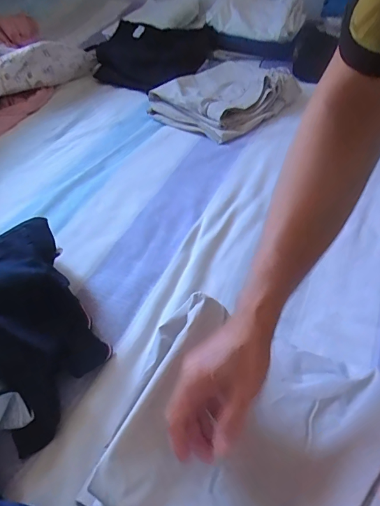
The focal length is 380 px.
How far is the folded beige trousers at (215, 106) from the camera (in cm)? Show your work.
Endpoints: (159, 121), (293, 75)
Physical size ~ 33.0 cm
Size in pixels = sqrt((293 - 159)**2 + (121 - 75)**2) = 142 px
Depth = focal length * physical size / size in pixels = 380 * 33.0 / 142 = 88.3 cm
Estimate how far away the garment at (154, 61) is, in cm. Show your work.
Endpoints: (94, 50), (208, 57)
Physical size ~ 30.3 cm
Size in pixels = sqrt((208 - 94)**2 + (57 - 50)**2) = 114 px
Depth = focal length * physical size / size in pixels = 380 * 30.3 / 114 = 101.0 cm
